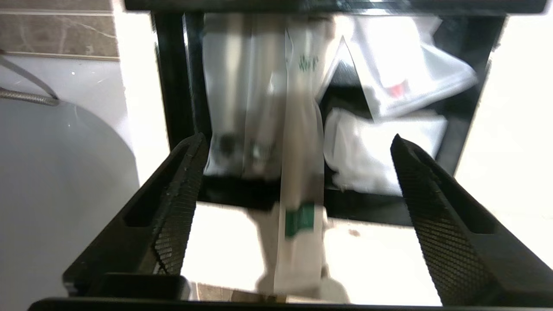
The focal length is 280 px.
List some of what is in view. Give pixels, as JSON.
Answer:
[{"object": "green band", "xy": [300, 220]}]

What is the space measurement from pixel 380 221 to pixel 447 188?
0.119m

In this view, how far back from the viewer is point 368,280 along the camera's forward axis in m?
0.290

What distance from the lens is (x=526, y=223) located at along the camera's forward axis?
0.808 feet

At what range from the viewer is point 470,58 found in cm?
17.4

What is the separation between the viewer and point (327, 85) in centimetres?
20.7

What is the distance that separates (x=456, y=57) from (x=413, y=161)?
115 mm

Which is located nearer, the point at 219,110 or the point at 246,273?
the point at 219,110

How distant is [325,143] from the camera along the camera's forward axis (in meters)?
0.211

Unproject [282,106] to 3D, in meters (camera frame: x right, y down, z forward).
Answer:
(0.004, -0.038, 0.203)

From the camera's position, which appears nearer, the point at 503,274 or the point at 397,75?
the point at 503,274

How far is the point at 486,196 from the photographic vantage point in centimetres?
24.4

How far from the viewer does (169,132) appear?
0.207 m

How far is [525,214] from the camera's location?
24.5 cm

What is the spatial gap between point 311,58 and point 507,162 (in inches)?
7.38

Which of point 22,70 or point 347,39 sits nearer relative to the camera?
point 347,39

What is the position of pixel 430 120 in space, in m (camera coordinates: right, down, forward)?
(0.110, -0.028, 0.199)

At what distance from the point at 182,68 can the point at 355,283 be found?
0.869 feet
